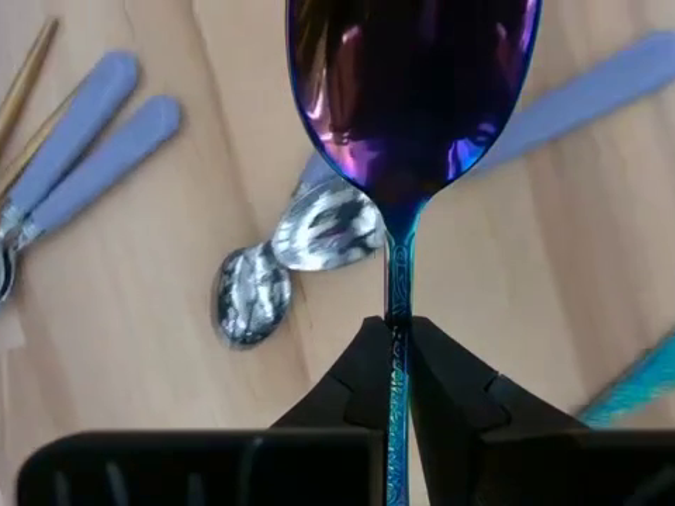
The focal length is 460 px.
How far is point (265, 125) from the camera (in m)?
0.188
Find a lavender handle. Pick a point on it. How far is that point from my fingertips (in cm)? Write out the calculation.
Where the fingertips would meet: at (405, 333), depth ≈ 10.9 cm
Lavender handle: at (153, 125), depth ≈ 19.2 cm
Ahead = object depth − fingertip depth = 19.2 − 10.9 = 8.3 cm
Right of the fingertips ≈ -9.9 cm
Down from the fingertips ≈ -7.4 cm
Distance = √(ahead² + right² + down²) = √(8.3² + (-9.9)² + (-7.4)²) = 14.9 cm
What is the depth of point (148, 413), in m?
0.215
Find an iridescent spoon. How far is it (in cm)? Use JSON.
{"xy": [409, 68], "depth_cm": 8.7}
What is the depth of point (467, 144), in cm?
9.2
